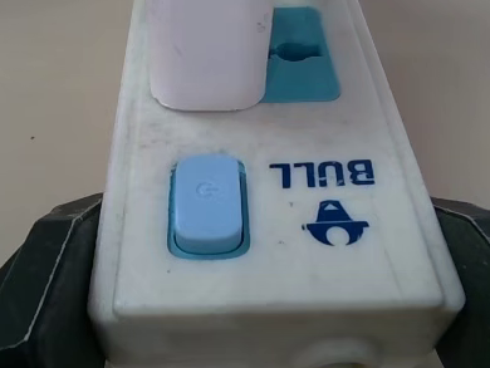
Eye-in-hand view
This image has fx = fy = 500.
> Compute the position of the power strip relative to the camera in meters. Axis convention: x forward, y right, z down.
(0.074, 0.015, 0.016)
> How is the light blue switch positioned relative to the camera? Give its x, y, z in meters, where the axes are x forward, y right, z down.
(0.078, -0.002, 0.006)
